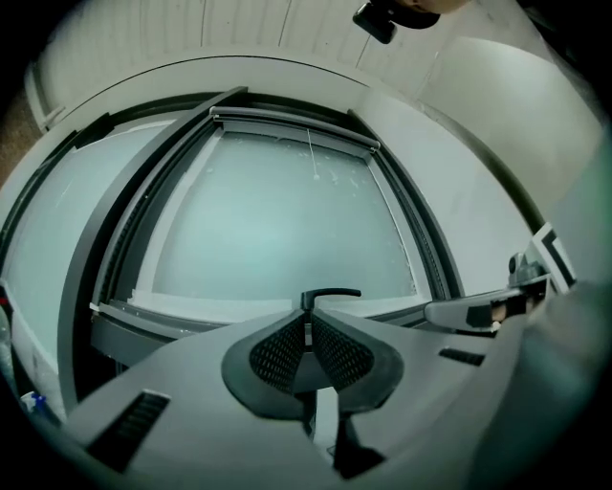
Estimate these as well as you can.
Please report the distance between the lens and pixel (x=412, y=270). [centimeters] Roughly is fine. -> 40 cm from the camera.
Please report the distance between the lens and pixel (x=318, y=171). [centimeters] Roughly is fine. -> 51 cm from the camera.
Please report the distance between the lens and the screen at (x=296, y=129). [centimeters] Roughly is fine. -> 53 cm from the camera.
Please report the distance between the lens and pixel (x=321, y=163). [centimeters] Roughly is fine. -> 55 cm from the camera.
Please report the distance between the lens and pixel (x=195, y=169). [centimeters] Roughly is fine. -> 37 cm from the camera.
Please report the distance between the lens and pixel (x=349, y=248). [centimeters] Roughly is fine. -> 38 cm from the camera.
